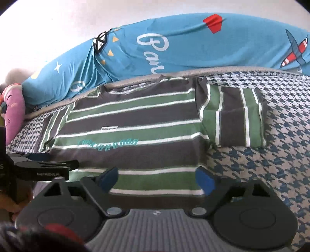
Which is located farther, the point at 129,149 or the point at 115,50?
the point at 115,50

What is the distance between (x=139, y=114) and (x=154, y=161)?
0.109 m

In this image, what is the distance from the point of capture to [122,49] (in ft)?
1.148

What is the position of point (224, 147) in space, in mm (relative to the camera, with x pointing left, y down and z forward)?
(-100, 20, 195)

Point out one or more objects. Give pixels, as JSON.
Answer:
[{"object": "pink plush toy", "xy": [13, 108]}]

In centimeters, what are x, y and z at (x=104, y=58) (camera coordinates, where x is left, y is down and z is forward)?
(15.6, -22.4, 36.9)

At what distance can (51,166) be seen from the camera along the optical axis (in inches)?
6.55

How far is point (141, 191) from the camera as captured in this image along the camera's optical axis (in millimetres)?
184

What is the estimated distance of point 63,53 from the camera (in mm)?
392

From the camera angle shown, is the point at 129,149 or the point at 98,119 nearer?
the point at 129,149

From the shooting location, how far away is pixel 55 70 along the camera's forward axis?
40.6cm

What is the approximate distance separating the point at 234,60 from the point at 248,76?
60mm

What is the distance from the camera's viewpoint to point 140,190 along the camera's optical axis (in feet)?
0.608

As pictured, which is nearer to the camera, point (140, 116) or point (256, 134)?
point (256, 134)

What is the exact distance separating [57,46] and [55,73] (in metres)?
0.139

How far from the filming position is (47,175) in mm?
157

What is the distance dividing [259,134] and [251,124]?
20 millimetres

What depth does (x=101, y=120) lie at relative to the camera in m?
0.299
